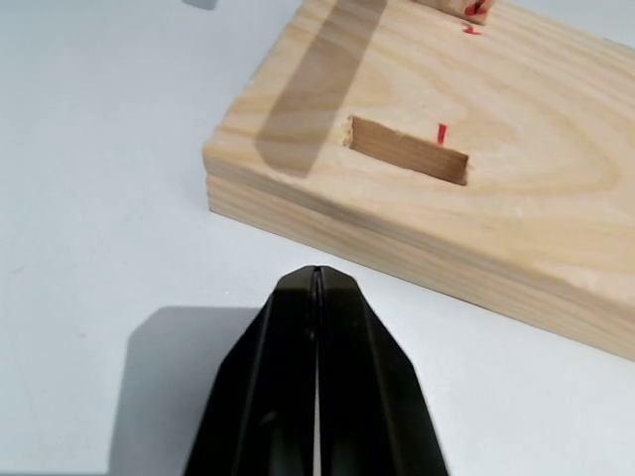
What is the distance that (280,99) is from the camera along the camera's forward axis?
0.113 meters

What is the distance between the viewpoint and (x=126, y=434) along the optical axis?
88mm

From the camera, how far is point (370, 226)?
0.102 meters

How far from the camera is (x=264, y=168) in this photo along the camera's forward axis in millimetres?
100

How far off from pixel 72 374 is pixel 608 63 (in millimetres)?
286

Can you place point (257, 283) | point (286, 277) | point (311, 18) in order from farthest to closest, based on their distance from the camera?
point (311, 18)
point (257, 283)
point (286, 277)

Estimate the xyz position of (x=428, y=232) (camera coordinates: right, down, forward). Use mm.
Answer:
(36, -7, 98)

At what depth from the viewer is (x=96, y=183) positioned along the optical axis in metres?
0.122

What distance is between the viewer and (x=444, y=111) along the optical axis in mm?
122

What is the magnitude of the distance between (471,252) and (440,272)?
0.048 feet

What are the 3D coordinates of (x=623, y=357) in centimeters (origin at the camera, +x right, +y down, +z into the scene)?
(12.1, 4.1, 11.7)

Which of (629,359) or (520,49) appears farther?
(520,49)

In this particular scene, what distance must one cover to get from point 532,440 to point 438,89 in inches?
5.42

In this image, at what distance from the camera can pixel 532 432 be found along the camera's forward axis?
10.3 cm

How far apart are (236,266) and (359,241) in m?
0.047

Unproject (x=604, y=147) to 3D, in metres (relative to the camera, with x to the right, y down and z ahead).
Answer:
(0.123, -0.046, 0.127)

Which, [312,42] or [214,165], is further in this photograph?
[312,42]

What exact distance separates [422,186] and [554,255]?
0.049 m

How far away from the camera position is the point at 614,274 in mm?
100

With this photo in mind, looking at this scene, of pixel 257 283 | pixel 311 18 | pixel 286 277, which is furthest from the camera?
pixel 311 18

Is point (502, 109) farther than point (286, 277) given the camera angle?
Yes

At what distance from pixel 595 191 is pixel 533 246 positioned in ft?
0.139

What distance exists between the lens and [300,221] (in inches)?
4.39
